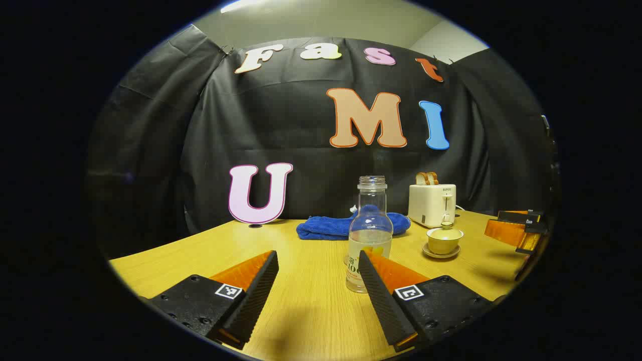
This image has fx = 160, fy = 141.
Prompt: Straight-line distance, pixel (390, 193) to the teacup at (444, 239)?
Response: 448 mm.

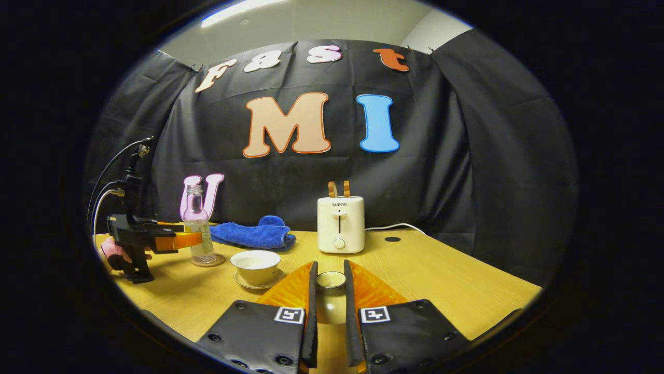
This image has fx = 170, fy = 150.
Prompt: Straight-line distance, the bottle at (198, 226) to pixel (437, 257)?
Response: 555 mm.

